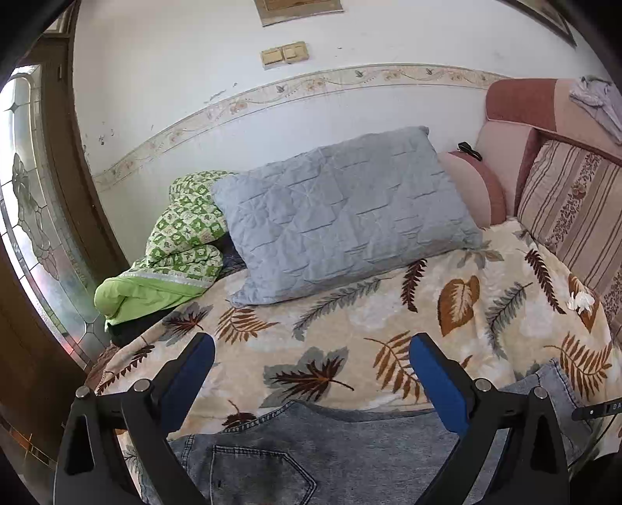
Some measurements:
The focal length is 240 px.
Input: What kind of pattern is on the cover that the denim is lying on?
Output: A leaf pattern on a cream background
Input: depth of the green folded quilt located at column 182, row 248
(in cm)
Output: 61.4cm.
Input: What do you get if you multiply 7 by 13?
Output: Multiplying 7 by 13 gives 91.
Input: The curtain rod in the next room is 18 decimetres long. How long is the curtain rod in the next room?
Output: 18 decimetres
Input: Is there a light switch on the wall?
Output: Yes, there is a switch panel on the wall.
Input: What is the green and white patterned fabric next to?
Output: It is next to the large grey pillow.
